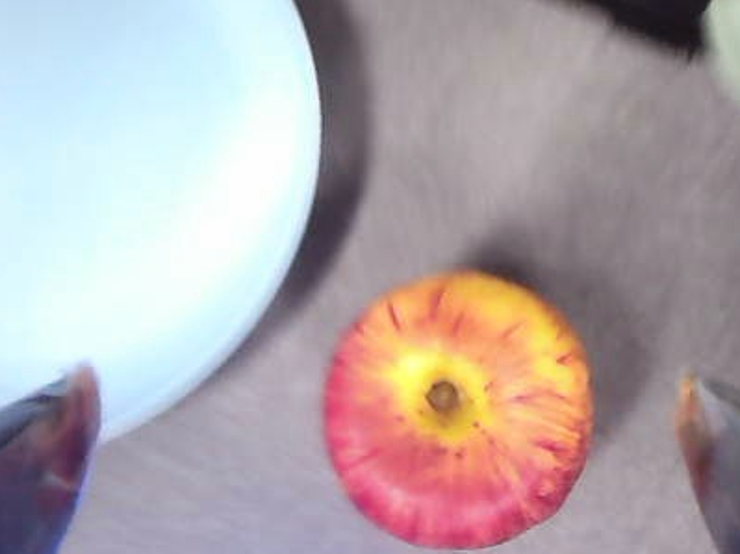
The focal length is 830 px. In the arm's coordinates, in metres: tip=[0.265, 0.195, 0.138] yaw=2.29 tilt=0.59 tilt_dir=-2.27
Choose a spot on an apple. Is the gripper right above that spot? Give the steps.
Apple: pixel (459, 399)
Where the gripper would land: (417, 397)
Offset right in the image ~ 0.010 m
Offset up in the image ~ -0.001 m
Image right, in the arm's axes = (cos(yaw), sin(yaw)) = (cos(2.29), sin(2.29)) = (-0.659, 0.752)
Image up, in the arm's axes = (-sin(yaw), cos(yaw)) = (-0.752, -0.659)
Move = offset right * image right + offset up * image up = 0.010 * (-0.659, 0.752) + (-0.001) * (-0.752, -0.659) = (-0.006, 0.008) m
New position = tip + move = (0.265, 0.195) + (-0.006, 0.008) = (0.259, 0.203) m
Distance to move = sqrt((-0.006)**2 + 0.008**2) = 0.010 m
Lined up (within 0.02 m)? 0.010 < 0.02, so yes
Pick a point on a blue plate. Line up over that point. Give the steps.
Blue plate: pixel (54, 112)
Where the gripper would land: (417, 397)
Offset right in the image ~ -0.125 m
Offset up in the image ~ 0.092 m
Image right, in the arm's axes = (cos(yaw), sin(yaw)) = (cos(2.29), sin(2.29)) = (-0.659, 0.752)
Image up, in the arm's axes = (-sin(yaw), cos(yaw)) = (-0.752, -0.659)
Move = offset right * image right + offset up * image up = -0.125 * (-0.659, 0.752) + 0.092 * (-0.752, -0.659) = (0.013, -0.155) m
New position = tip + move = (0.265, 0.195) + (0.013, -0.155) = (0.278, 0.040) m
Distance to move = sqrt(0.013**2 + (-0.155)**2) = 0.156 m
Lined up already (within 0.02 m)? 0.156 >= 0.02, so no
